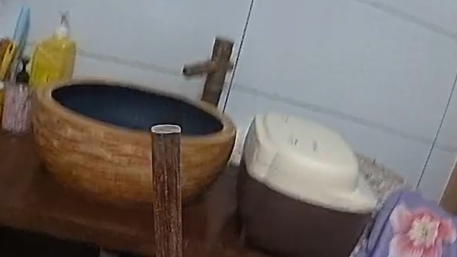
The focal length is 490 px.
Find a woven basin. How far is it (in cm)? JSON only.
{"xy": [91, 127], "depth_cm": 74.7}
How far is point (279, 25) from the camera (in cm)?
108.2
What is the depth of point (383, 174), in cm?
103.5
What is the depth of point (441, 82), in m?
1.122
